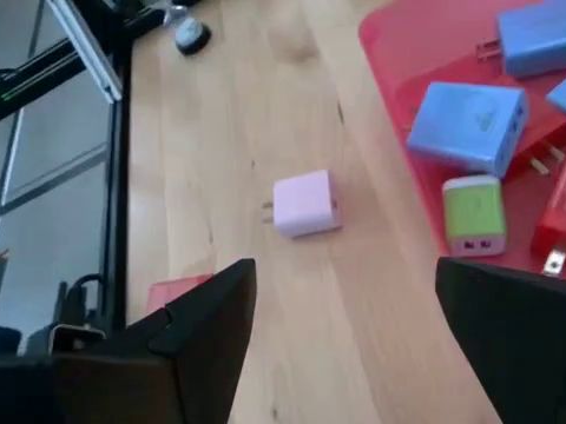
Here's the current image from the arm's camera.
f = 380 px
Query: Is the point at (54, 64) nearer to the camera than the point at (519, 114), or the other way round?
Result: point at (519, 114)
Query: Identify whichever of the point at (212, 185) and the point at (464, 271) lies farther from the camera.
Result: point at (212, 185)
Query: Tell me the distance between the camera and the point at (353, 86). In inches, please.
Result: 13.1
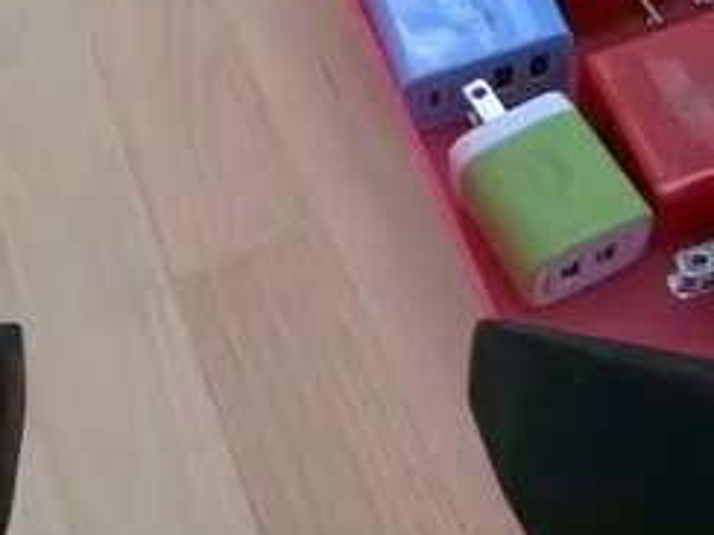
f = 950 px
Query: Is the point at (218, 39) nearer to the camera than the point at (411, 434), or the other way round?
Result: point at (411, 434)
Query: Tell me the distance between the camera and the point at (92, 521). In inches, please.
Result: 9.8
